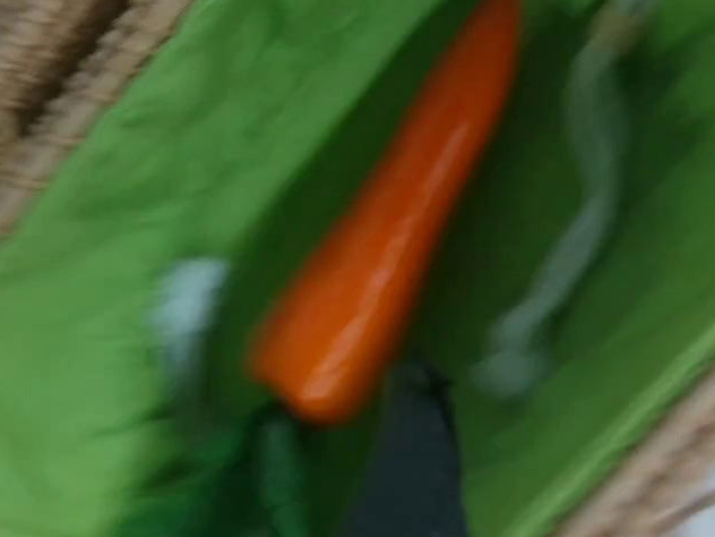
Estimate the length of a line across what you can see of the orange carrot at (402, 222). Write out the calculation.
Physical size ≈ 13.3 cm
Opposite edges: (288, 406), (519, 37)
Apparent size = √((519 - 288)² + (406 - 37)²) = 435 px
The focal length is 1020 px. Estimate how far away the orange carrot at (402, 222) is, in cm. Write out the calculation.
Distance from the camera = focal length × physical size / apparent size = 1020 × 13.3 / 435 = 31.2 cm
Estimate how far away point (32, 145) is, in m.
0.242
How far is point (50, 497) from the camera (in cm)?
28.5
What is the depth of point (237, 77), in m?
0.277
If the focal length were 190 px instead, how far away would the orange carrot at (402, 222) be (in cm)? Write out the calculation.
Distance from the camera = focal length × physical size / apparent size = 190 × 13.3 / 435 = 5.8 cm
